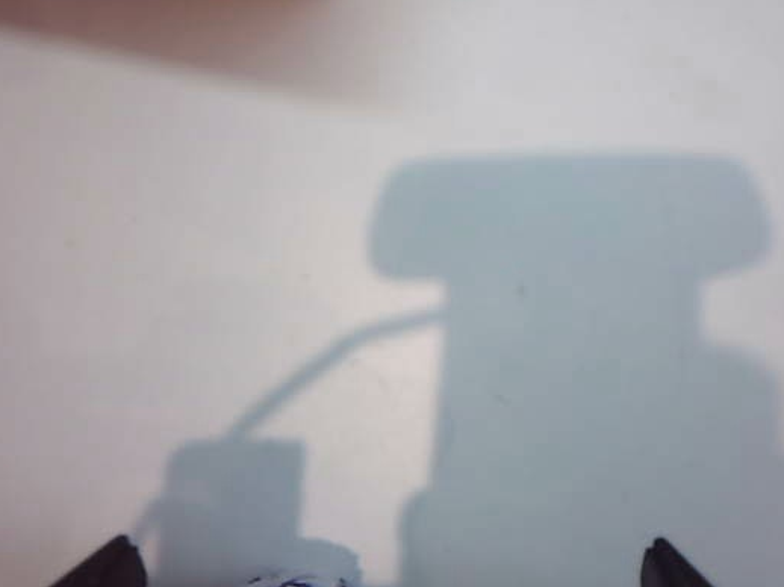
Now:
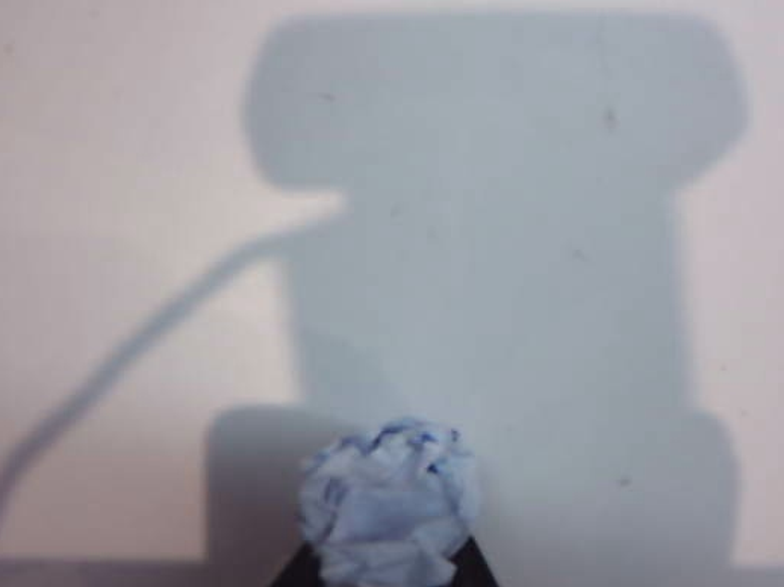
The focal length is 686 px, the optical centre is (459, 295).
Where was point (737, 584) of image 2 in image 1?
out of view
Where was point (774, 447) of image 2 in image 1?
hidden
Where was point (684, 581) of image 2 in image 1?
out of view
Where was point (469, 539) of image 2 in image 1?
on the gripper
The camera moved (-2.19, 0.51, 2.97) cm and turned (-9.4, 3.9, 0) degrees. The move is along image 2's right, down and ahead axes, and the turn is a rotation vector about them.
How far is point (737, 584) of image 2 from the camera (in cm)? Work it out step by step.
Match in image 1: out of view, so can't triangulate
Estimated depth ≈ 12.8 cm
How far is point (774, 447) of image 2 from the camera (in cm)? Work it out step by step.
Match in image 1: hidden, so can't triangulate
Estimated depth ≈ 12.5 cm
